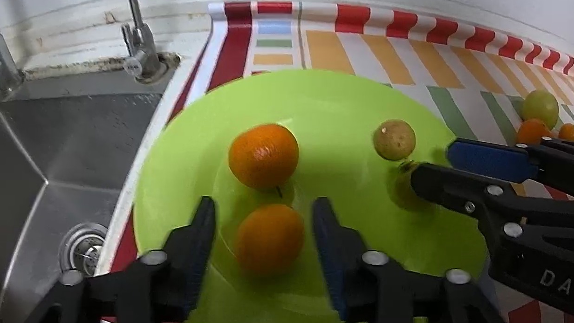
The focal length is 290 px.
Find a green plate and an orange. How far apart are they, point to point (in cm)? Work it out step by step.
Green plate: at (361, 104), depth ≈ 21.8 cm
Orange: at (270, 245), depth ≈ 12.1 cm
Difference across the image ≈ 10.4 cm
Depth difference = 21.8 - 12.1 = 9.7 cm
Distance = sqrt(difference across the image^2 + depth difference^2) = sqrt(10.4^2 + 9.7^2) = 14.2 cm
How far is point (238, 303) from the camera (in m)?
0.12
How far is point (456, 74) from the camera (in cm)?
27.8
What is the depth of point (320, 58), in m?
0.29
